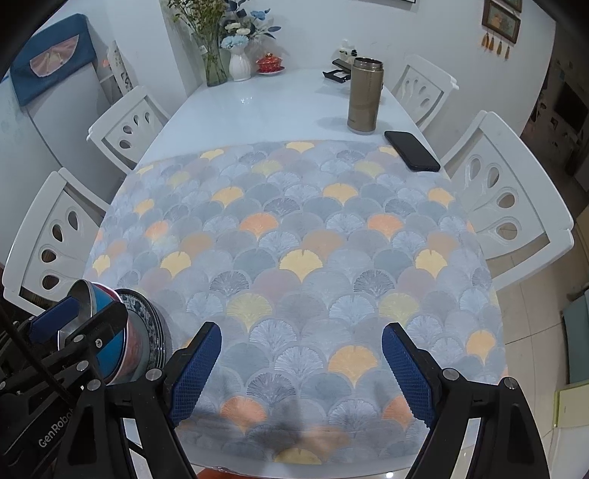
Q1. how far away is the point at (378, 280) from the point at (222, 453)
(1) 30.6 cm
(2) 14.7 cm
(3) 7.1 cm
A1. (1) 30.6 cm

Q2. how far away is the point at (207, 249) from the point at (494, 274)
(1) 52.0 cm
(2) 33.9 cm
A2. (1) 52.0 cm

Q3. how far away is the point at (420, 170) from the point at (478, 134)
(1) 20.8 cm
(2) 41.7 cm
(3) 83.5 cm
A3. (1) 20.8 cm

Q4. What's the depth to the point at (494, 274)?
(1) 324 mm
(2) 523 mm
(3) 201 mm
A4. (1) 324 mm

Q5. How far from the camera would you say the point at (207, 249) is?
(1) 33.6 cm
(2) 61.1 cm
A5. (1) 33.6 cm

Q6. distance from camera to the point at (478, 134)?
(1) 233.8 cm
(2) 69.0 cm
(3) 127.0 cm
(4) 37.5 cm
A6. (4) 37.5 cm

